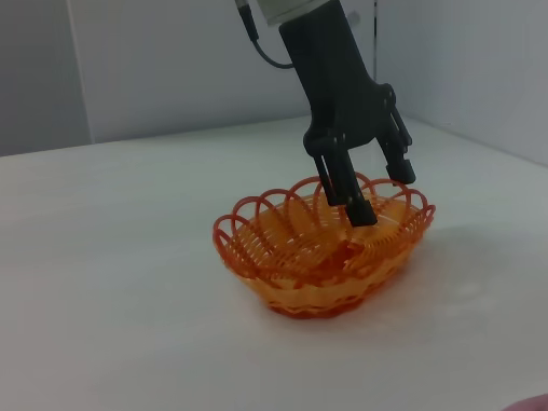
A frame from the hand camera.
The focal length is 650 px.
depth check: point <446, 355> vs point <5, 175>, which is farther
point <5, 175>
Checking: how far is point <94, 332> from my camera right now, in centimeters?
38.8 centimetres
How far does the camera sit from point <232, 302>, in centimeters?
41.2 centimetres
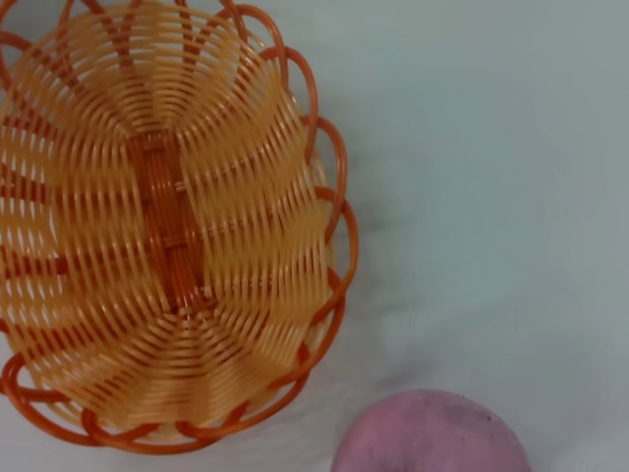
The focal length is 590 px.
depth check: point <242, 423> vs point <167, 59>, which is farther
point <167, 59>
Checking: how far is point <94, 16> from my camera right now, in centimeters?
22.4 centimetres
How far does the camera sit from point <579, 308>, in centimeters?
22.1 centimetres
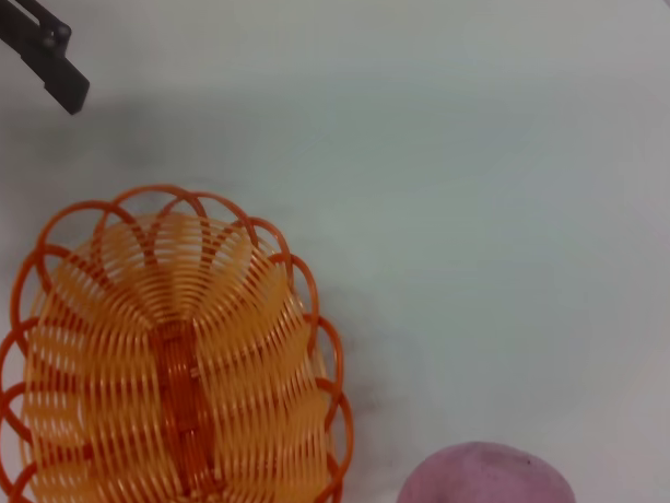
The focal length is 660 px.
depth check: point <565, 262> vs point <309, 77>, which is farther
point <309, 77>
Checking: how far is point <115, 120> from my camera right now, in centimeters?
36.4 centimetres
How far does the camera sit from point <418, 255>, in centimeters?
32.8 centimetres
